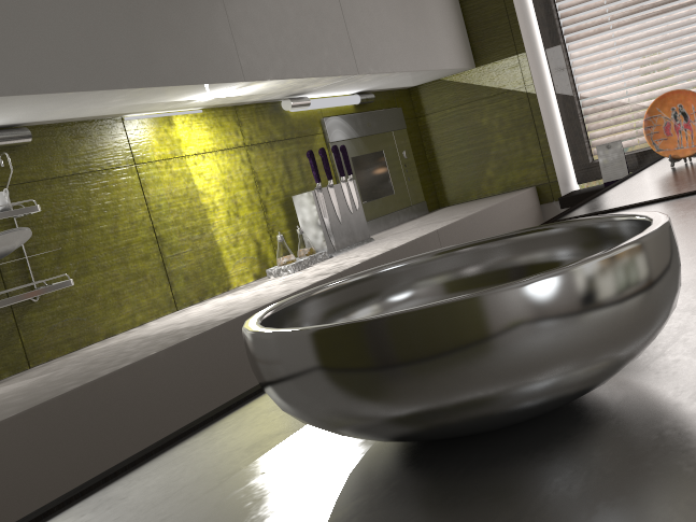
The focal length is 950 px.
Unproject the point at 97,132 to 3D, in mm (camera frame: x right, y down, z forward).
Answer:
(-647, -332, 2520)

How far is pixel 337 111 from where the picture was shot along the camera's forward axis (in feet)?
11.8

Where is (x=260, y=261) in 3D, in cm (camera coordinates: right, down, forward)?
(-27, 0, 302)

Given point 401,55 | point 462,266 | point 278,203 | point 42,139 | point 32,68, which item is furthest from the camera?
point 401,55

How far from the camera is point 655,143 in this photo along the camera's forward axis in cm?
245

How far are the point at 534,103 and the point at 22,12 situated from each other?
2.45m

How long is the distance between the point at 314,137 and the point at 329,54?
52cm

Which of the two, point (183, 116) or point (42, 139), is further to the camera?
point (183, 116)

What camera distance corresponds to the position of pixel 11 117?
7.03ft

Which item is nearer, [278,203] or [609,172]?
[278,203]

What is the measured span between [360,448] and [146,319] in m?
1.95

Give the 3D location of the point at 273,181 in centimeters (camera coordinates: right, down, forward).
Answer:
(-24, -26, 316)

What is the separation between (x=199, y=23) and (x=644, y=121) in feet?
3.86

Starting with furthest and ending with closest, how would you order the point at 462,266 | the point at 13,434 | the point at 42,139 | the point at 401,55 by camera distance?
the point at 401,55
the point at 42,139
the point at 13,434
the point at 462,266

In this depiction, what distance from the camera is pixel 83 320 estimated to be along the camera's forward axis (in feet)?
7.76

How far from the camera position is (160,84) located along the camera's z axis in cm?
225

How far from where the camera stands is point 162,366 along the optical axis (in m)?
1.89

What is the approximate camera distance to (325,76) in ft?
9.53

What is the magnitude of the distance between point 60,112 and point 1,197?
25 cm

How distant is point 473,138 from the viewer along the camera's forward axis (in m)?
4.08

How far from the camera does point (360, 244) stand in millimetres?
3241

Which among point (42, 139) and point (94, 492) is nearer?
point (94, 492)

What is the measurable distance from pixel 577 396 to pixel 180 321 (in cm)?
186
